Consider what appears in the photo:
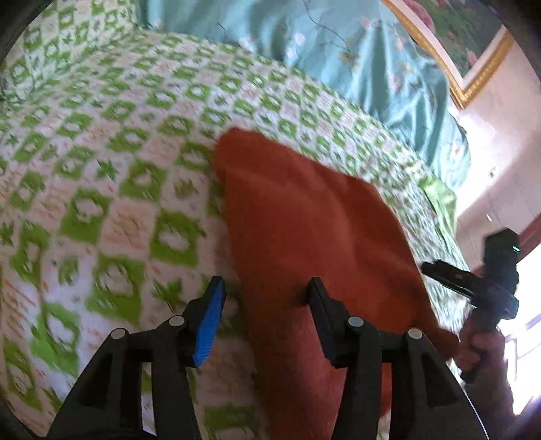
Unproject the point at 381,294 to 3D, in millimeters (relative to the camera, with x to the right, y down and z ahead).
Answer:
(98, 57, 152)

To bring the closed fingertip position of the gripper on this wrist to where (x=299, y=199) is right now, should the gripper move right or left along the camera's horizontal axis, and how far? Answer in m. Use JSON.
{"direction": "right", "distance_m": 0.029}

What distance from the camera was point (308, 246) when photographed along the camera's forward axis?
0.499 ft

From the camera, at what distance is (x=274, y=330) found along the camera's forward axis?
119 millimetres

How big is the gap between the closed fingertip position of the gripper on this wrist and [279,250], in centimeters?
2.4

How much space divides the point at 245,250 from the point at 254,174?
0.075 meters

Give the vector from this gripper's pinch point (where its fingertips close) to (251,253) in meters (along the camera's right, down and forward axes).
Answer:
(-0.010, -0.016, 0.014)

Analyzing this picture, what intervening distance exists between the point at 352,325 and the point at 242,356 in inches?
3.76

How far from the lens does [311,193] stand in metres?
0.187

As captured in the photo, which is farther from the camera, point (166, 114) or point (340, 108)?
point (340, 108)

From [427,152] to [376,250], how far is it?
2.315 feet

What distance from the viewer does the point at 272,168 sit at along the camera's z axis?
194 millimetres

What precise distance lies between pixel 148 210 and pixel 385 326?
0.219 m

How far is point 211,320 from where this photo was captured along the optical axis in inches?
3.48

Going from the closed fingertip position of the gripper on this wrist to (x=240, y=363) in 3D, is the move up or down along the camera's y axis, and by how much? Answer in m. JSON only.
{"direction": "down", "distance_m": 0.064}

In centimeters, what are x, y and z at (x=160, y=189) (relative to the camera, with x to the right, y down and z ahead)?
(-9.5, -3.4, 16.9)

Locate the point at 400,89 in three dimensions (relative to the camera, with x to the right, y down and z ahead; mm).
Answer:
(378, -385, 398)

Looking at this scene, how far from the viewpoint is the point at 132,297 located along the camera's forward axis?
0.377 feet

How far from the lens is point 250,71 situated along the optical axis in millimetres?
334

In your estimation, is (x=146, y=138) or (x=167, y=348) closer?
(x=167, y=348)

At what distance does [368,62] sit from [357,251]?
0.501m

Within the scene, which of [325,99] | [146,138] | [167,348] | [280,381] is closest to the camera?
[167,348]

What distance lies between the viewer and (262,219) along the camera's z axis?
0.156 m

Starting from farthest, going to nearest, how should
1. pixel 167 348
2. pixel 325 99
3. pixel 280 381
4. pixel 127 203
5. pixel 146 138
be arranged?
pixel 325 99 > pixel 146 138 > pixel 127 203 > pixel 280 381 > pixel 167 348

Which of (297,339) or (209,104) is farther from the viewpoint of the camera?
(209,104)

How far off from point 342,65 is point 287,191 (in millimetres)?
458

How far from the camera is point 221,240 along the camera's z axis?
0.574 ft
